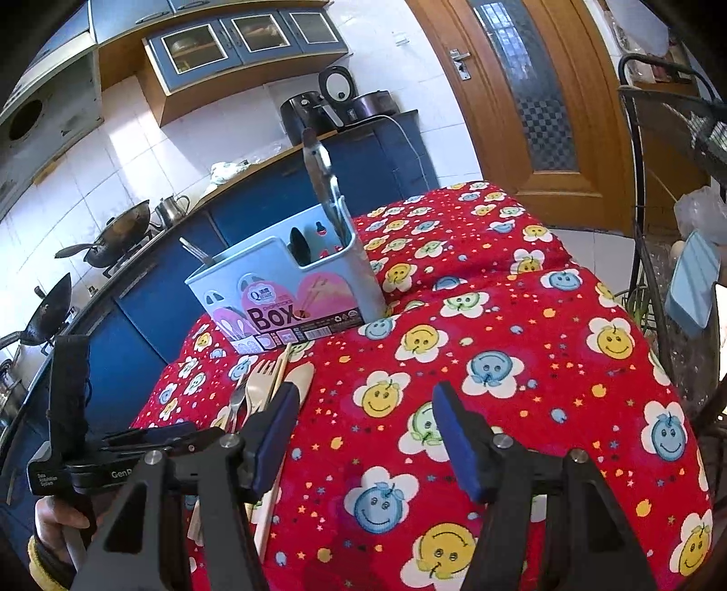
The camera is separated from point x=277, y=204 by 855 millimeters.
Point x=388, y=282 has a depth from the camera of 295 millimeters.
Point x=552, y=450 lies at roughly 102 millimeters from the camera.
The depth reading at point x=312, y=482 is 146 millimeters.
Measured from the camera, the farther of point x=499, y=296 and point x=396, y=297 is point x=396, y=297.
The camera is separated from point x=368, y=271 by 264 millimeters.
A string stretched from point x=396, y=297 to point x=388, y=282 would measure 18 millimeters.
